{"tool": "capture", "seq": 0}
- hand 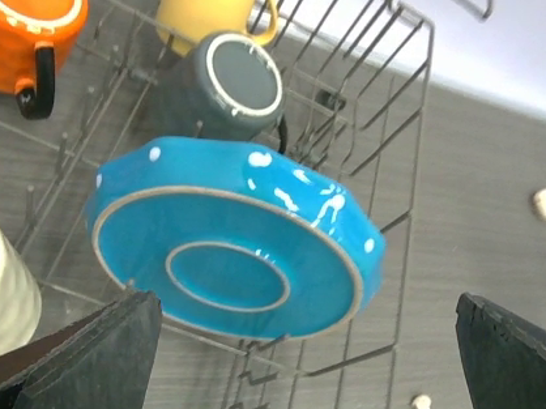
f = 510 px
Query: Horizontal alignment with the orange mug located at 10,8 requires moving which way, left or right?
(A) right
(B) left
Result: B
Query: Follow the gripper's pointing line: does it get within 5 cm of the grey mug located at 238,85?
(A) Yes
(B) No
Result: B
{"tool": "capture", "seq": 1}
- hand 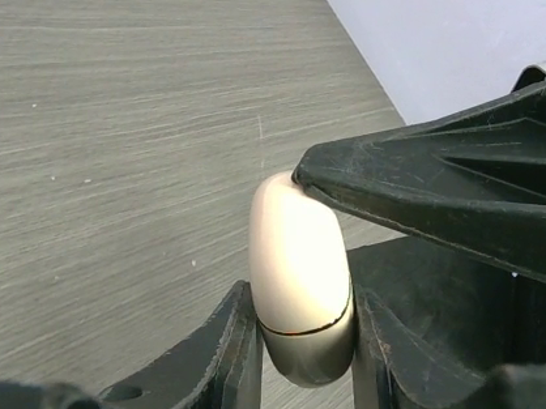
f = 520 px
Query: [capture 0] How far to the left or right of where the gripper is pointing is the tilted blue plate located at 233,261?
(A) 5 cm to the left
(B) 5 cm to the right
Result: A
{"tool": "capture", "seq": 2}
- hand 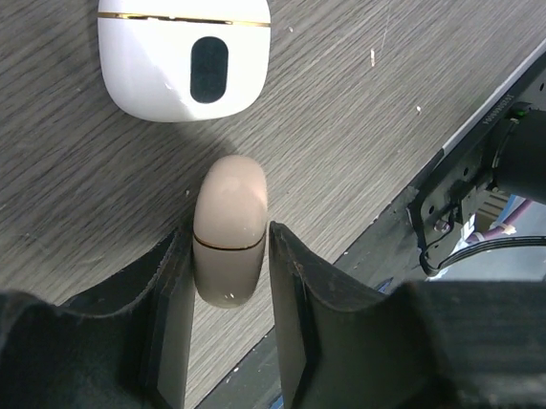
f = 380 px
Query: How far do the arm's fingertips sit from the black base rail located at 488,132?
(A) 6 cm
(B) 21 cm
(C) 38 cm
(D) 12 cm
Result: B
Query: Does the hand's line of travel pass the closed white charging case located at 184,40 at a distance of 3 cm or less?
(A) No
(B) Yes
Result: A
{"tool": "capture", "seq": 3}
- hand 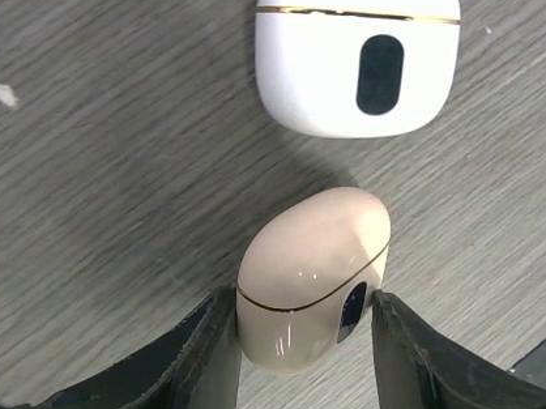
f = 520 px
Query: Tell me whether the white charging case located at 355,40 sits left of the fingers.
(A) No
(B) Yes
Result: A
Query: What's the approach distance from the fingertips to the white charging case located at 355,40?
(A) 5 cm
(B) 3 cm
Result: B
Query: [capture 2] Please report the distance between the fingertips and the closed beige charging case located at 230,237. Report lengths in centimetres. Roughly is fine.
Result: 4 cm.
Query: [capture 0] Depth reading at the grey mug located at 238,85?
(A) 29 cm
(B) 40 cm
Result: B
